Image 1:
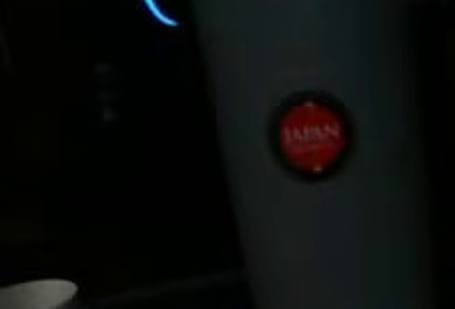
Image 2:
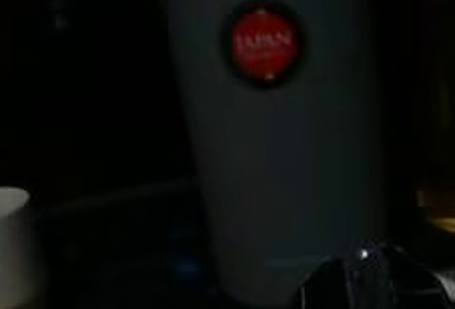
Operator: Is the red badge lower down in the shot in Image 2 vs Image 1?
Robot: no
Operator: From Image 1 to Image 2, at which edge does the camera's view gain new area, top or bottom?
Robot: bottom
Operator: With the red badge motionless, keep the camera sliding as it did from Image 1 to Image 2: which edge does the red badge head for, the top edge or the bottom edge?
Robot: the top edge
